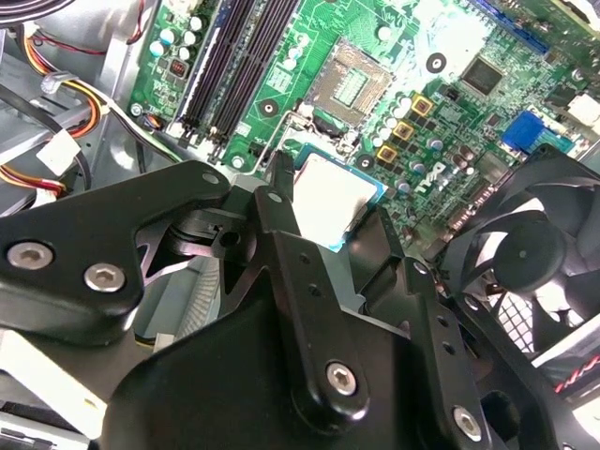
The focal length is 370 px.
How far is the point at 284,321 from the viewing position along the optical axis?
74 mm

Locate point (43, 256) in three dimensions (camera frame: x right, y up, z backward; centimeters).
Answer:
(-4.4, -0.6, -6.4)

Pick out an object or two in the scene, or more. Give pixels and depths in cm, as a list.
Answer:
- black fan (525,263): 17.3 cm

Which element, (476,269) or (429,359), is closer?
(429,359)

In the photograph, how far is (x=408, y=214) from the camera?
0.912ft

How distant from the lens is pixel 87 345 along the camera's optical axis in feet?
0.211

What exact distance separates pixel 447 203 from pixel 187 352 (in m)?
0.249

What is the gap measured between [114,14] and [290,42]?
109 mm

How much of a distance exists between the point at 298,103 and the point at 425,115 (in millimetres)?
82

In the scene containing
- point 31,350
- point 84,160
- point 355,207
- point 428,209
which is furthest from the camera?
point 428,209

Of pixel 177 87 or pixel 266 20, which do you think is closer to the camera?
pixel 266 20

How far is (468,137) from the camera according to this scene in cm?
24.6

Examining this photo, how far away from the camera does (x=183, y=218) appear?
0.103m

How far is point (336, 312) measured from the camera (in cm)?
7.8

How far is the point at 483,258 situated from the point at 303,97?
5.77 inches

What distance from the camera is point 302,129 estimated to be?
241 millimetres

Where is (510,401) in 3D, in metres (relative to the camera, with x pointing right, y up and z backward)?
(0.055, -0.047, -0.096)

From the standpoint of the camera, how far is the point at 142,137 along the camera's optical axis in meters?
0.242
